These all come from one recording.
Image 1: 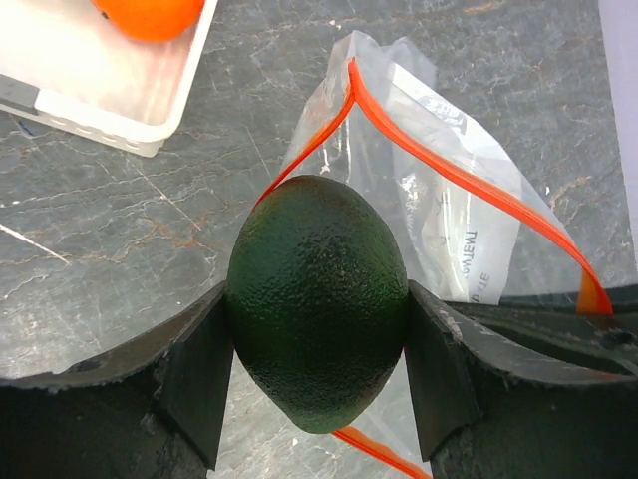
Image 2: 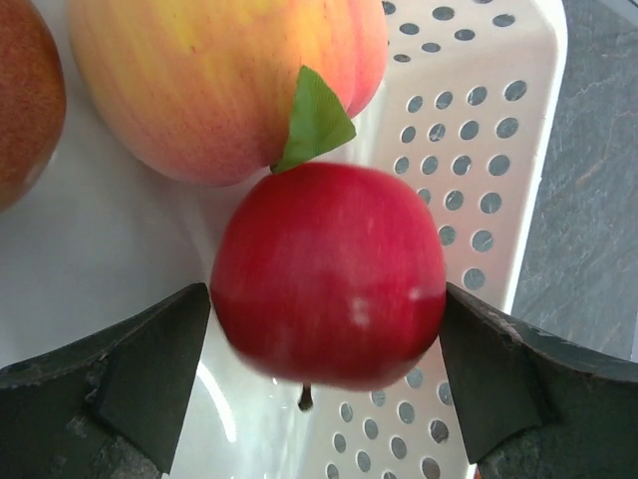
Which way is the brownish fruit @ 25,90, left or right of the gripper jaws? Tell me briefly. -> The brownish fruit @ 25,90? left.
